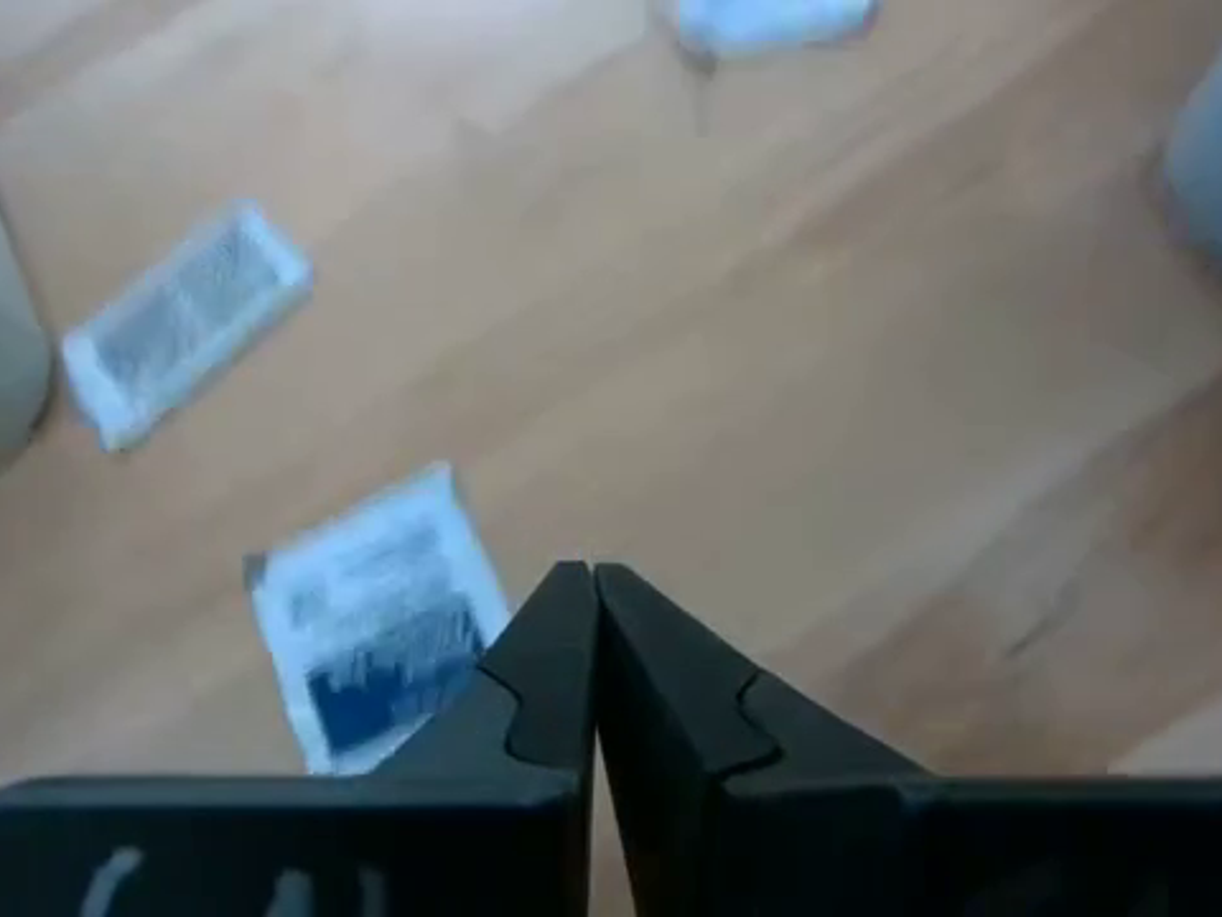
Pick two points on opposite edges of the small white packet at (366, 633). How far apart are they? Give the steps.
Real size ≈ 4.9 cm
Edges: (279, 672), (495, 576)
Size in pixels = √((495 - 279)² + (672 - 576)²) = 236 px
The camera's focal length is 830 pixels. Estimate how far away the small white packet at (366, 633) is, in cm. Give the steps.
Distance = focal length · real size / size in pixels = 830 · 4.9 / 236 = 17.2 cm
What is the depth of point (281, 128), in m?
0.208
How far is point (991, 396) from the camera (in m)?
0.160
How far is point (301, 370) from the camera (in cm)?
18.8
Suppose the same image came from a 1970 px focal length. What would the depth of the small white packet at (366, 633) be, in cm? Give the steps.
Distance = focal length · real size / size in pixels = 1970 · 4.9 / 236 = 40.9 cm
